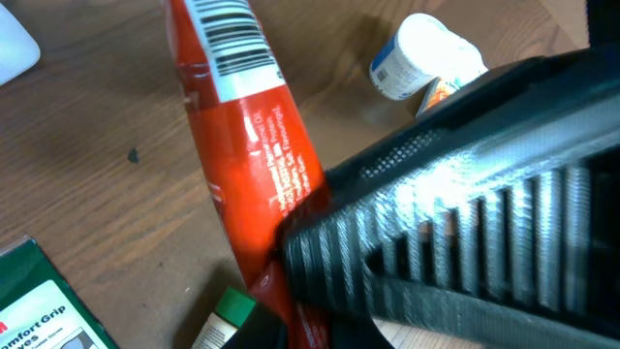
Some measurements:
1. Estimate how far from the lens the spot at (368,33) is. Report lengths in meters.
Looks like 0.457 m.
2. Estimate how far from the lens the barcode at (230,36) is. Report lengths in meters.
Looks like 0.059 m.
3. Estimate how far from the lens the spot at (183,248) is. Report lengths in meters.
Looks like 0.312 m.
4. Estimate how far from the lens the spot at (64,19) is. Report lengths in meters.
Looks like 0.325 m.
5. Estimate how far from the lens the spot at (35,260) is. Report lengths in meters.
Looks like 0.268 m.
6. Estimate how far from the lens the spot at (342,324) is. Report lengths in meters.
Looks like 0.063 m.
